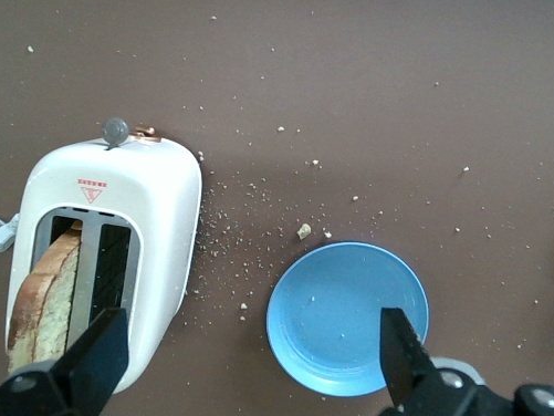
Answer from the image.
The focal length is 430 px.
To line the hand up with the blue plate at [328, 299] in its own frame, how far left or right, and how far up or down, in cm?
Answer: 6.7 cm to the right; 14.9 cm down.
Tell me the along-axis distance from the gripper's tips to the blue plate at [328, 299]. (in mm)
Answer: 358 mm.
